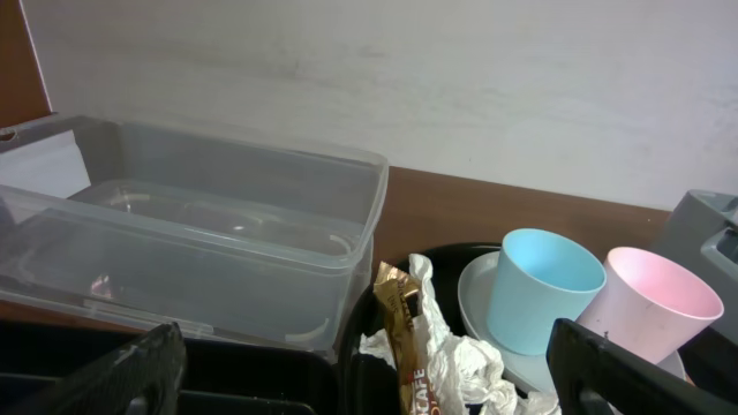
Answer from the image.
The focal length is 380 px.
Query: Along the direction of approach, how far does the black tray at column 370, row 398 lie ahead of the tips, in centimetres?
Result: 10.4 cm along the approach axis.
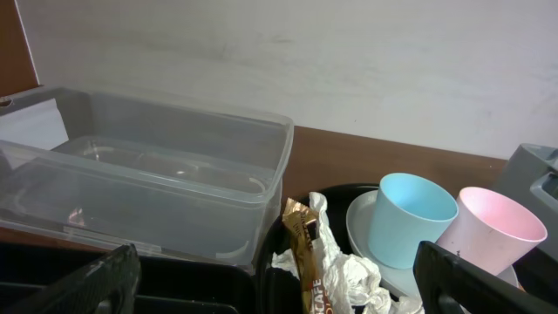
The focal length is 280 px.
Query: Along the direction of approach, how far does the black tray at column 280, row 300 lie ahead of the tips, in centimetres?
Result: 10.5 cm along the approach axis.
